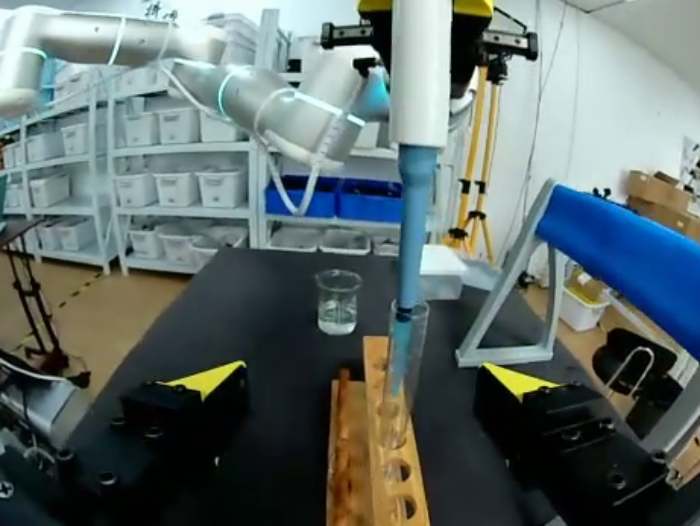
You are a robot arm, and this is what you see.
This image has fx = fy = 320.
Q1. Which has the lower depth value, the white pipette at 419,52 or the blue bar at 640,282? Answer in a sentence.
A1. Pretty sure it's the white pipette.

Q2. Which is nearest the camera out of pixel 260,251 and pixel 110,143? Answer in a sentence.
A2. The closer one is pixel 260,251.

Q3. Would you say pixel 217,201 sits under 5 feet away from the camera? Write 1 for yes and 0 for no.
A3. 0

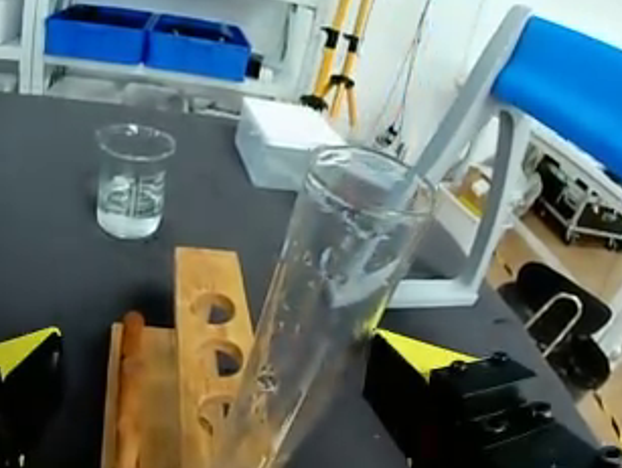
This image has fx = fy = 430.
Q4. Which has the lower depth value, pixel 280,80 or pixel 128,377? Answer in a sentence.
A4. Pretty sure it's pixel 128,377.

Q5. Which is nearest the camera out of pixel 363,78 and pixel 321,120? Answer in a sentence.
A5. The closer one is pixel 321,120.

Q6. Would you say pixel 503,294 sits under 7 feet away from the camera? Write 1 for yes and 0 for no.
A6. 1

